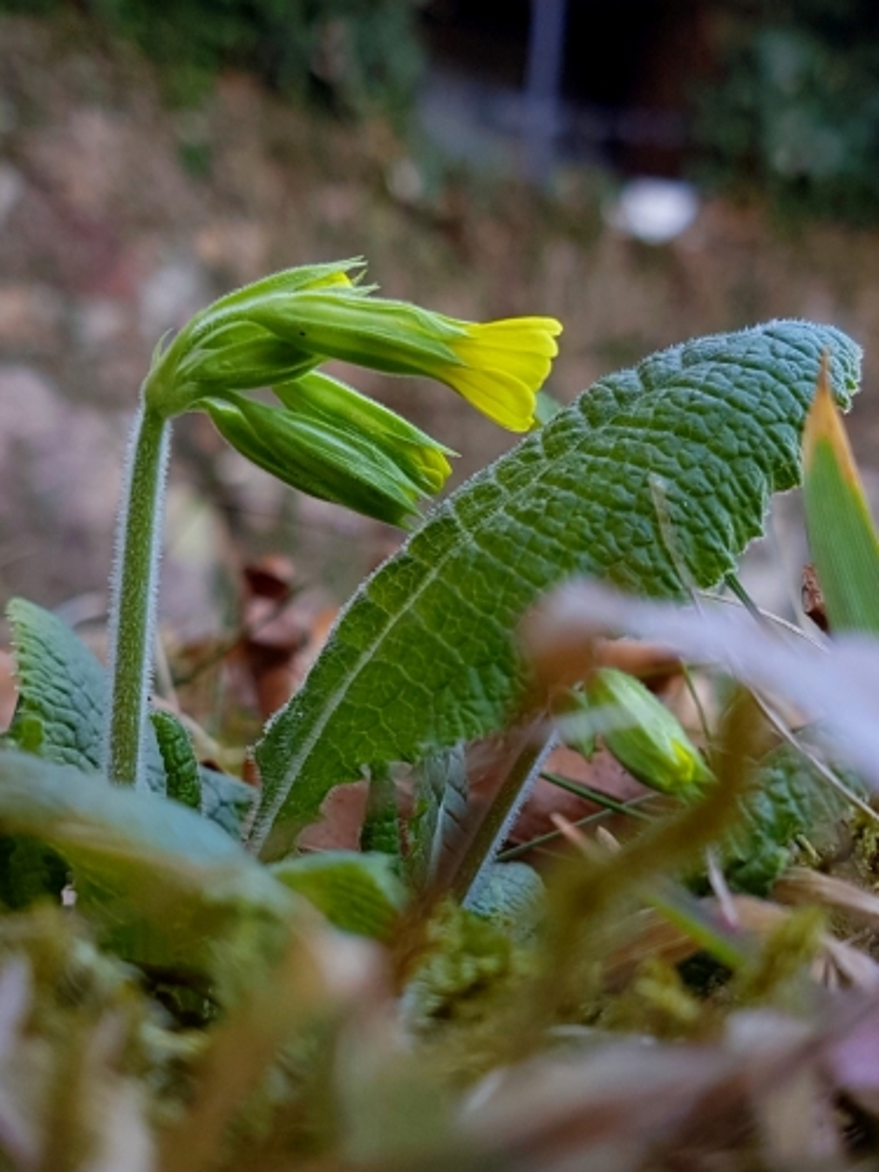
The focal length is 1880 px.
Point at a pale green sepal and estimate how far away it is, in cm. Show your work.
Pixel: (322, 458)
Endpoints: (200, 406), (418, 498)
Span in the image = sqrt((418 - 200)**2 + (498 - 406)**2) = 237 px
Physical span ~ 1.9 cm
Distance from the camera = focal length * physical span / span in the image = 1880 * 1.9 / 237 = 15.1 cm
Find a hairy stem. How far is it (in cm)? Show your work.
Pixel: (134, 598)
Endpoints: (120, 781), (148, 411)
Span in the image = sqrt((148 - 120)**2 + (781 - 411)**2) = 371 px
Physical span ~ 2.8 cm
Distance from the camera = focal length * physical span / span in the image = 1880 * 2.8 / 371 = 14.2 cm
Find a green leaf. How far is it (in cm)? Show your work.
Pixel: (547, 537)
Endpoints: (251, 828), (828, 326)
Span in the image = sqrt((828 - 251)**2 + (828 - 326)**2) = 765 px
Physical span ~ 5.7 cm
Distance from the camera = focal length * physical span / span in the image = 1880 * 5.7 / 765 = 14.0 cm
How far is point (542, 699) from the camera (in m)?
0.128
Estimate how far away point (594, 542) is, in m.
0.134
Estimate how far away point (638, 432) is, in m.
0.140
